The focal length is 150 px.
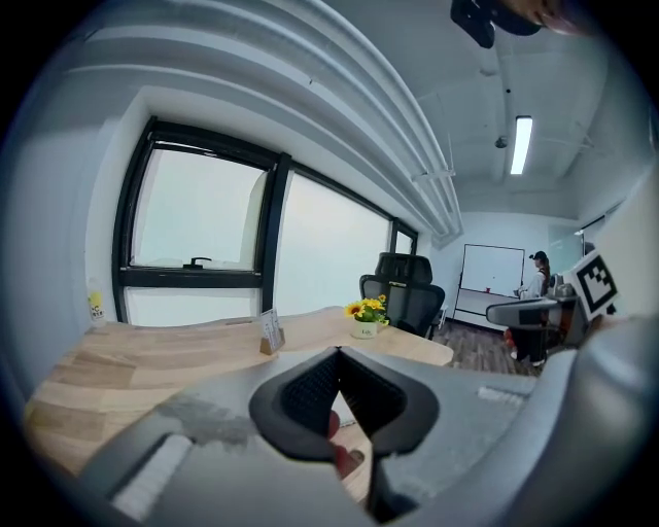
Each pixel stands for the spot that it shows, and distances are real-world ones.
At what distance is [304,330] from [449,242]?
3.383m

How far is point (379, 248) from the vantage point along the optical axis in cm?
195.4

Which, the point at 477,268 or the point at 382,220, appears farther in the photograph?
the point at 477,268

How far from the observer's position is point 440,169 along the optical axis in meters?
1.077

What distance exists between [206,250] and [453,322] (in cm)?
391.8

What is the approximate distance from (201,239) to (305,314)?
778 mm

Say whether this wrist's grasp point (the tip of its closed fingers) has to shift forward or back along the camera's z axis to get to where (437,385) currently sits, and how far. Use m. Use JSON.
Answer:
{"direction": "back", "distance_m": 0.060}

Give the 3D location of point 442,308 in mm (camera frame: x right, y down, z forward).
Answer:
(2049, 775, 2541)

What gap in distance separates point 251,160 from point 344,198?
89.8 centimetres

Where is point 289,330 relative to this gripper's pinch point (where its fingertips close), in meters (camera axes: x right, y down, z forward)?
(-0.204, 0.232, 0.544)

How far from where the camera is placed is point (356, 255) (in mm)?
1665

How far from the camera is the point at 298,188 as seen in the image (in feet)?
3.672

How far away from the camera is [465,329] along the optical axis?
7.678 ft

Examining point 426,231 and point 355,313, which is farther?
point 426,231

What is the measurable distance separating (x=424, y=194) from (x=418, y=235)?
116.6cm

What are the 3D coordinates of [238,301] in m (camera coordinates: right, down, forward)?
(-0.631, 0.225, 0.927)

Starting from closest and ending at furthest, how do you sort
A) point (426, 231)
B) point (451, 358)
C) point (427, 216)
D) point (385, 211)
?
point (451, 358)
point (385, 211)
point (427, 216)
point (426, 231)

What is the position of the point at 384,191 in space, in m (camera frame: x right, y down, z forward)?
(0.479, -0.710, 1.340)

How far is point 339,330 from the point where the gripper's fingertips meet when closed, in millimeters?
660

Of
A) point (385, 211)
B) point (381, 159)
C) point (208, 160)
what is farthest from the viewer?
point (385, 211)

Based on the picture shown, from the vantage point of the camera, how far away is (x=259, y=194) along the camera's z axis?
0.934 m

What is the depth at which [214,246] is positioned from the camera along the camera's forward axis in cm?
82.0

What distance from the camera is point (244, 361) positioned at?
398 mm

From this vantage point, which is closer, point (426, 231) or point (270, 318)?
point (270, 318)

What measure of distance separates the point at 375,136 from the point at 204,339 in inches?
59.03

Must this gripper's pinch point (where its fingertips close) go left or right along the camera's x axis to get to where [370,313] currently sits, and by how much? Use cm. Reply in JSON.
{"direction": "right", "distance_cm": 14.7}

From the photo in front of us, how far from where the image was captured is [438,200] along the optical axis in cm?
164.7
